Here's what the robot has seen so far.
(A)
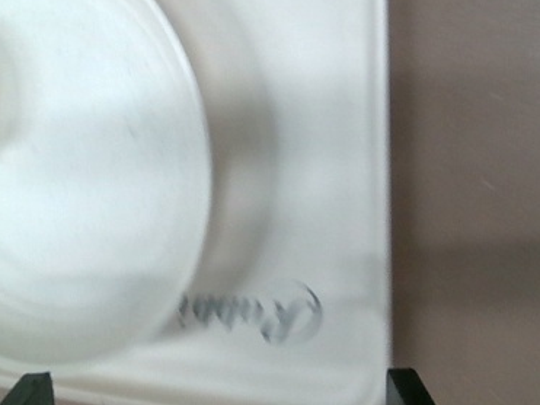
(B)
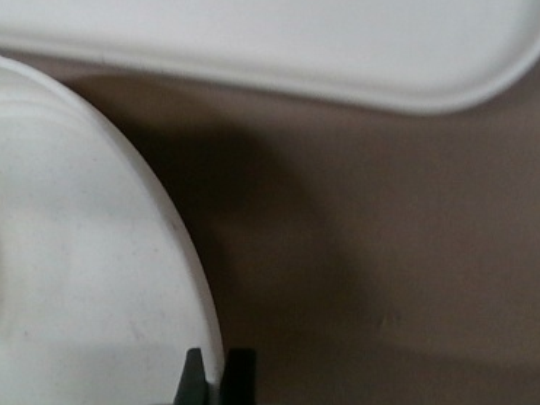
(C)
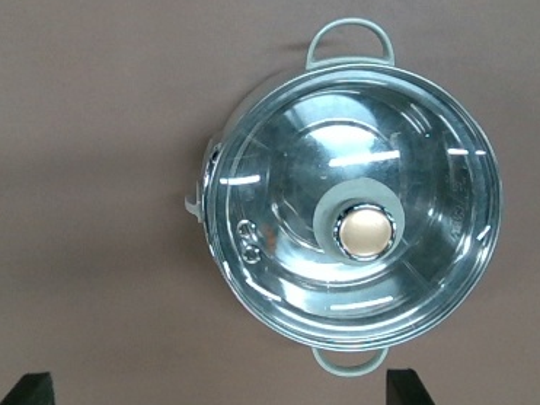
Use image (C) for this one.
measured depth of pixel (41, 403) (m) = 0.141
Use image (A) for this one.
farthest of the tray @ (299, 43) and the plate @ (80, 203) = plate
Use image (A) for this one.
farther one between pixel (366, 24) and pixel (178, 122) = pixel (178, 122)
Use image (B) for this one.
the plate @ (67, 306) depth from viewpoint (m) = 0.200
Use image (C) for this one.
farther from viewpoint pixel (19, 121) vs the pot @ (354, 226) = pixel (19, 121)
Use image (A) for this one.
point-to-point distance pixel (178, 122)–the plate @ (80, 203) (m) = 0.065
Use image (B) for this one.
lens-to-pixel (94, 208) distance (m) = 0.185
